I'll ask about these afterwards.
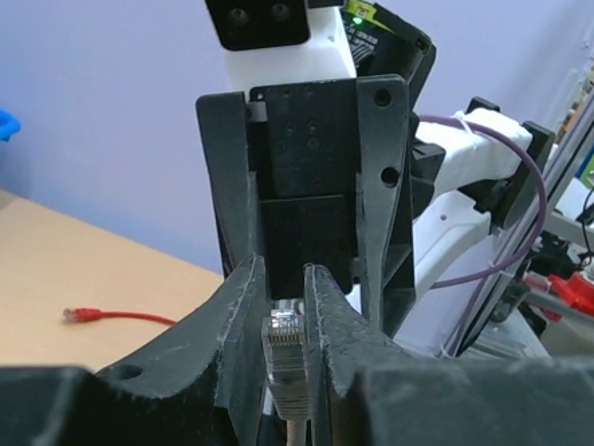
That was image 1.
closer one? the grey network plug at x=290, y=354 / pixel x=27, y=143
grey network plug at x=290, y=354

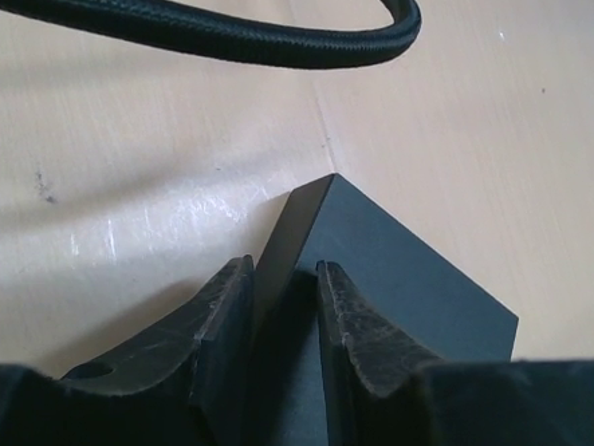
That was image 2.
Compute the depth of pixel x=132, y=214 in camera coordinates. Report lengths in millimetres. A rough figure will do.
149

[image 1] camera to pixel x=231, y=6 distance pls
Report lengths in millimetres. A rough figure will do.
208

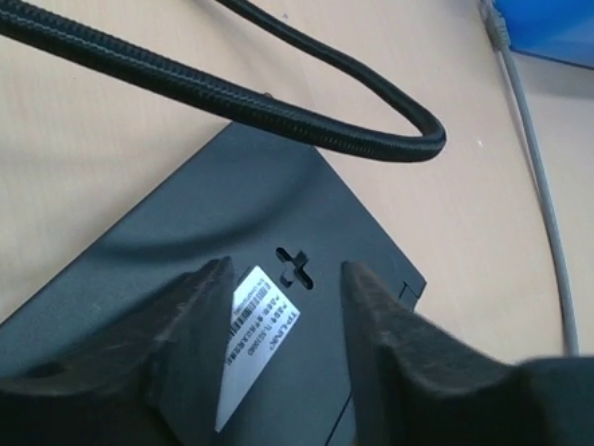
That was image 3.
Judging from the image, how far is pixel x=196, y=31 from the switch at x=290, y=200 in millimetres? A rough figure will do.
86

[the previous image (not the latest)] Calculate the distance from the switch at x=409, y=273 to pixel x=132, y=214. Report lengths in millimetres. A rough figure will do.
87

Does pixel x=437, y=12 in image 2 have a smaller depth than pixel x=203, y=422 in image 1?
no

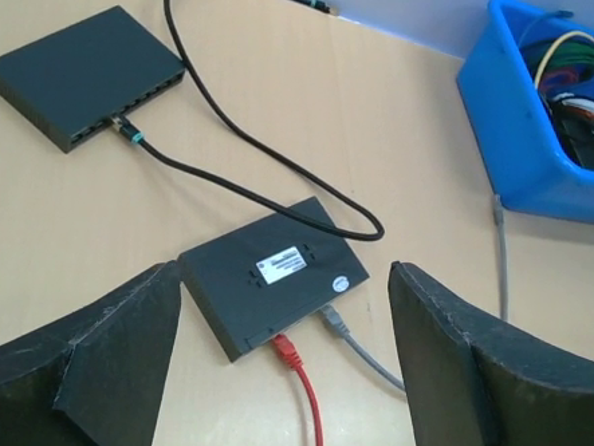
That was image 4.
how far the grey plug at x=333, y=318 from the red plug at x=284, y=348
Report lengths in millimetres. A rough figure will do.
58

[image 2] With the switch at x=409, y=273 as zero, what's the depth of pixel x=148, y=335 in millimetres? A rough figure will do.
-77

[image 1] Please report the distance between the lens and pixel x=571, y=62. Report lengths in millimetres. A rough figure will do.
749

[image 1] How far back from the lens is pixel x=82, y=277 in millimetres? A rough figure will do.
683

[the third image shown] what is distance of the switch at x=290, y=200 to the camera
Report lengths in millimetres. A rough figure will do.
182

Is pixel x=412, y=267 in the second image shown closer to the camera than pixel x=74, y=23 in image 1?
yes

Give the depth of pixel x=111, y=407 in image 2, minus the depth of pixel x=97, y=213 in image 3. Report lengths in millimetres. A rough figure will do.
-119

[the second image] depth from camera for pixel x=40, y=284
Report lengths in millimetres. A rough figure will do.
133

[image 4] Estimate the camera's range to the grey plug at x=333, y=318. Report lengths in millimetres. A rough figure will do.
477

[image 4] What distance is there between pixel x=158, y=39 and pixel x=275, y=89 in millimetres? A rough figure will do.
141

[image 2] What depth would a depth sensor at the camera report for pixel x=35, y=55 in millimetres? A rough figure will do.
142

